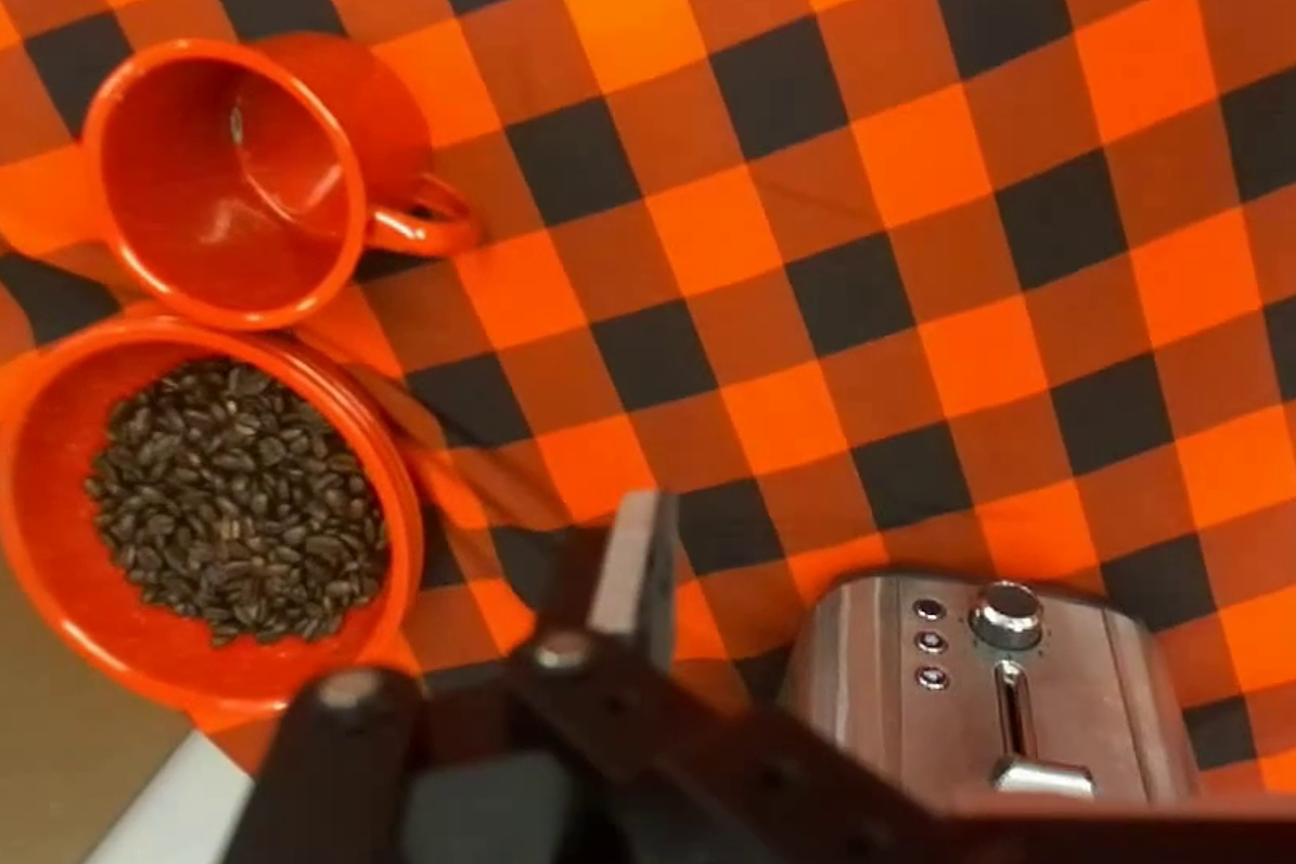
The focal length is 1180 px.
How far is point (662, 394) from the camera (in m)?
0.469
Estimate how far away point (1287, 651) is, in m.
0.484
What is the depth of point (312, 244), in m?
0.438
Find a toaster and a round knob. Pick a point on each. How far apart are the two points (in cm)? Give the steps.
Toaster: at (980, 683), depth ≈ 42.1 cm
Round knob: at (1007, 606), depth ≈ 43.8 cm
Gap across the image ≈ 2.8 cm
Depth gap = 43.8 - 42.1 = 1.7 cm
Distance = sqrt(gap across the image^2 + depth gap^2) = sqrt(2.8^2 + 1.7^2) = 3.3 cm
